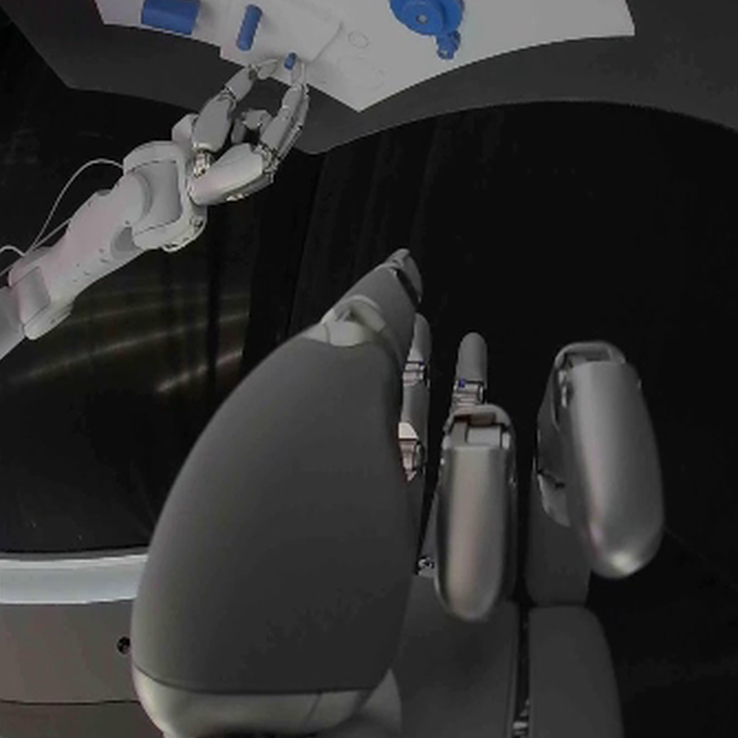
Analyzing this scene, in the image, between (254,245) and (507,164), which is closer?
(507,164)

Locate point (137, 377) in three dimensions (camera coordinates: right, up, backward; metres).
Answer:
(-0.844, -0.011, -0.885)

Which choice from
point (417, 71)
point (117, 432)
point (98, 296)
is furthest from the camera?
point (117, 432)

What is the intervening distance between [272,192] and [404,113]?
76.7cm

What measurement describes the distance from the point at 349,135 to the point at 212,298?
74.3 centimetres

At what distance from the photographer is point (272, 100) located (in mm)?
419

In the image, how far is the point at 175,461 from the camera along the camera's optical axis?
3.534 ft

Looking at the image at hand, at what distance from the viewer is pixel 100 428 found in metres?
0.83

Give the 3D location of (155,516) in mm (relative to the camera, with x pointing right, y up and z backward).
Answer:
(-976, -526, -1065)

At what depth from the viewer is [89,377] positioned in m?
0.77

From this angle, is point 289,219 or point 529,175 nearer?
point 529,175

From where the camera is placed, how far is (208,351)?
3.435 ft

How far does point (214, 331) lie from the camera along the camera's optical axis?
1040 millimetres

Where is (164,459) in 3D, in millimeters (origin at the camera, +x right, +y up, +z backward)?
(-862, -292, -1038)

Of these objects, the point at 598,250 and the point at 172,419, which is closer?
the point at 598,250

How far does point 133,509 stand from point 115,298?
29.51 inches

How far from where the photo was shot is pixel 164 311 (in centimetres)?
89.1

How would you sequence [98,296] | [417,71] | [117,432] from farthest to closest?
[117,432]
[98,296]
[417,71]

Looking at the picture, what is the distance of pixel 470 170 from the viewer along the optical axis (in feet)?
1.24

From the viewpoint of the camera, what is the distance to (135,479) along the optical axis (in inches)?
38.13

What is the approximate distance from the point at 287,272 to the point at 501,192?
3.116 ft

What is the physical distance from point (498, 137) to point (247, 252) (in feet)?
3.10

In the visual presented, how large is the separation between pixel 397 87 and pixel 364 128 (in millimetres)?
167
